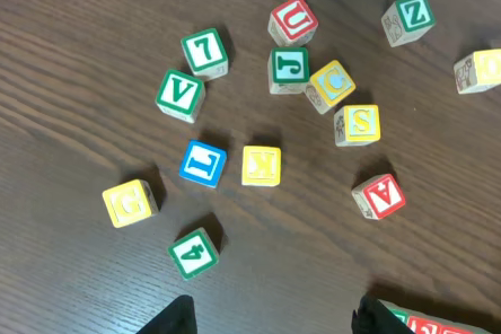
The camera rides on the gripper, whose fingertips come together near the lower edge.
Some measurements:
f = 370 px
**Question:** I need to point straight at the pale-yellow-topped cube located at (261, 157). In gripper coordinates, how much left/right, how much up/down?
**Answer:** 0.9 cm to the left and 3.6 cm down.

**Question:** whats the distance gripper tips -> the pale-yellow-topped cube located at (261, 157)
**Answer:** 20.7 cm.

